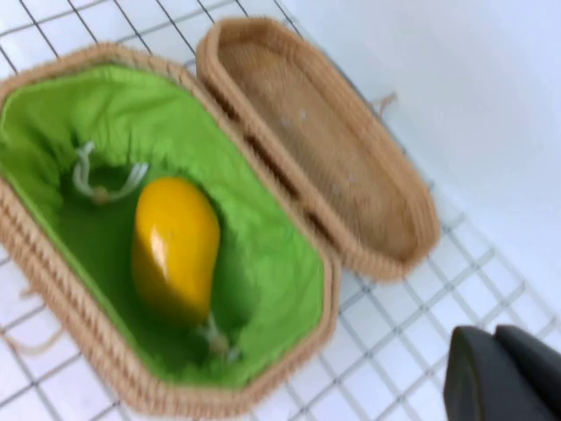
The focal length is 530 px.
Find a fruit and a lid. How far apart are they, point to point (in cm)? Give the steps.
Fruit: pixel (175, 246), depth ≈ 37.1 cm
Lid: pixel (323, 148), depth ≈ 55.1 cm
Gap in the image plane ≈ 15.2 cm
Depth gap = 55.1 − 37.1 = 18.0 cm
Distance = √(gap in the image plane² + depth gap²) = √(15.2² + 18.0²) = 23.6 cm
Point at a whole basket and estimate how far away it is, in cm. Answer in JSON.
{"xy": [53, 254], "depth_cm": 31.4}
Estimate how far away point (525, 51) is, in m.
0.459
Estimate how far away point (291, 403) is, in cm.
41.8
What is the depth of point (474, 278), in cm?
53.5
